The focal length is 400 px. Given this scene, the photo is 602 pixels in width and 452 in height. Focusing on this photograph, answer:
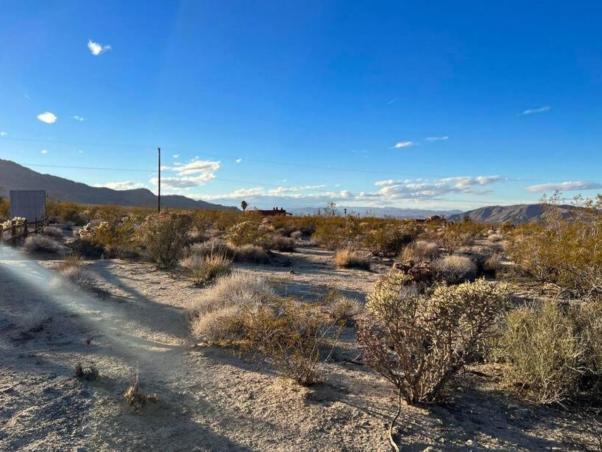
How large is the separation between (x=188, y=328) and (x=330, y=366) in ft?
9.43

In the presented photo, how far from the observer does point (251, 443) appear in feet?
12.2

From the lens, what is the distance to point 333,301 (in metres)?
8.06

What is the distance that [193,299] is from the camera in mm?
8582

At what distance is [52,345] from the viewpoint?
6.08 meters

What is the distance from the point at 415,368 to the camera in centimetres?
441

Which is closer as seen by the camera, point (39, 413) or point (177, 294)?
point (39, 413)

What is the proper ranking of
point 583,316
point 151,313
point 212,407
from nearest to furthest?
point 212,407 → point 583,316 → point 151,313

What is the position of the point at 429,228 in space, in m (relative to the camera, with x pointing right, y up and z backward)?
(8.42, -0.16, -26.55)

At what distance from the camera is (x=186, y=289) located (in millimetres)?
10057

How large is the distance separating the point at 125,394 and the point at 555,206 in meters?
12.0

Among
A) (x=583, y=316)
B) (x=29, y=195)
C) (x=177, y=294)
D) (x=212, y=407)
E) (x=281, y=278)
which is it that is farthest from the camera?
(x=29, y=195)

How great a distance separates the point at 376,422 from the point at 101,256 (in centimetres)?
1351

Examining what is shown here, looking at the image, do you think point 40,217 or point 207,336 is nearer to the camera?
point 207,336

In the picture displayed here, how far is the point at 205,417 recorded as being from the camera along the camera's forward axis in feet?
13.6

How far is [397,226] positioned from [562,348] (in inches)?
615

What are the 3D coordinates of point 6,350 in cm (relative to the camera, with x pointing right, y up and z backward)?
(-429, -181, -577)

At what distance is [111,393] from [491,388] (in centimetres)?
447

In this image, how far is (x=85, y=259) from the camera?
47.5 ft

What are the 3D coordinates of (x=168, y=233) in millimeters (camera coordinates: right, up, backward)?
(-4388, -251, -13182)

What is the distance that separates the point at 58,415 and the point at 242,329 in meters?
2.82

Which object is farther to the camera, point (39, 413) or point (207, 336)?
point (207, 336)

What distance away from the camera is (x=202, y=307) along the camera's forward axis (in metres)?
7.52
